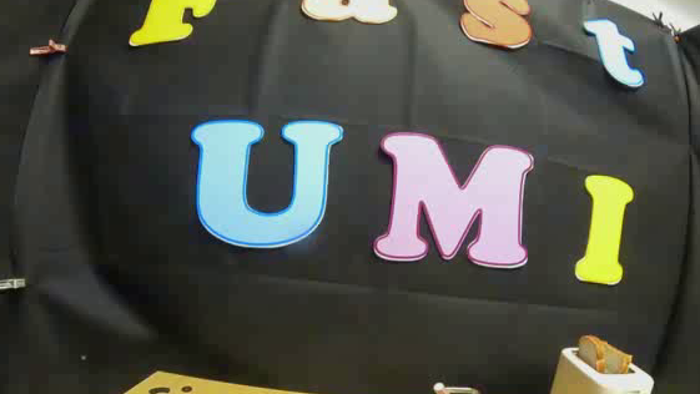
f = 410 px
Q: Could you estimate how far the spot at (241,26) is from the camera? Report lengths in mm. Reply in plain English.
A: The range from the camera to the spot at (241,26) is 892 millimeters.
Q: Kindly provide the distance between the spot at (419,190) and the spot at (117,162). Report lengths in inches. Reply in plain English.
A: The direct distance between the spot at (419,190) and the spot at (117,162) works out to 26.4 inches.
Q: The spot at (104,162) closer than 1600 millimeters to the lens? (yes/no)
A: yes
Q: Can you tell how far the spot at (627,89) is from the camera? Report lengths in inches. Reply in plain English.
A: The spot at (627,89) appears at a camera distance of 36.6 inches.
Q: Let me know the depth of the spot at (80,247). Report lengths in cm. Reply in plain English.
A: The distance between the lens and the spot at (80,247) is 80.2 centimeters.
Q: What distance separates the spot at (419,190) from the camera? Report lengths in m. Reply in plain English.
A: In this image, the depth of the spot at (419,190) is roughly 0.821 meters.
